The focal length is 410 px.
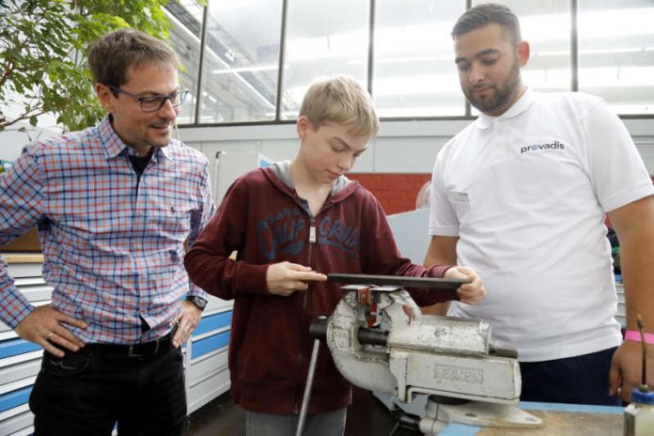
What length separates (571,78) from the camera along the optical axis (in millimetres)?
4621

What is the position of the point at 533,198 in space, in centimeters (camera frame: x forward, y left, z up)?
(105, -52, 5)

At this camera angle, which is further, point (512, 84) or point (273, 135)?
point (273, 135)

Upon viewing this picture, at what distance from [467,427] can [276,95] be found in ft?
17.3

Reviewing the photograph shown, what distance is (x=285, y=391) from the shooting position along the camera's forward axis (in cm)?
89

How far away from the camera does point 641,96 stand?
14.6ft

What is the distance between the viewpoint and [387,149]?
4848 millimetres

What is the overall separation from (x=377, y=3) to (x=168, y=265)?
502 cm

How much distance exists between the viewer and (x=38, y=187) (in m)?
1.00

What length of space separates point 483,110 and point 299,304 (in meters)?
0.76

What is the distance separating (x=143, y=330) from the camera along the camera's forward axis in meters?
1.05

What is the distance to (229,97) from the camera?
5766 mm

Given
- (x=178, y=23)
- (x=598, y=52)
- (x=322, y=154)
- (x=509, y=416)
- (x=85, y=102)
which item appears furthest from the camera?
(x=178, y=23)

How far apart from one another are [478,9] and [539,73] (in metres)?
4.23

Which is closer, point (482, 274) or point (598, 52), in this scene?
point (482, 274)

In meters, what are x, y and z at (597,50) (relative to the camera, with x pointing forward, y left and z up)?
(4.60, -3.01, 1.87)

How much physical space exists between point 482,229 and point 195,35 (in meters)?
5.86

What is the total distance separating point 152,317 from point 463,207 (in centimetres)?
88

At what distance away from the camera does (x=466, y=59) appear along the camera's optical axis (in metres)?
1.14

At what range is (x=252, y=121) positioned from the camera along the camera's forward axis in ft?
18.1

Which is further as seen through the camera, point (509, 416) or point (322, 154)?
point (322, 154)

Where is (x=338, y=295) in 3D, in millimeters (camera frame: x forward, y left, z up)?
(982, -28, -184)

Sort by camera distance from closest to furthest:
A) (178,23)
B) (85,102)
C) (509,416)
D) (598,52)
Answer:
(509,416) < (85,102) < (598,52) < (178,23)
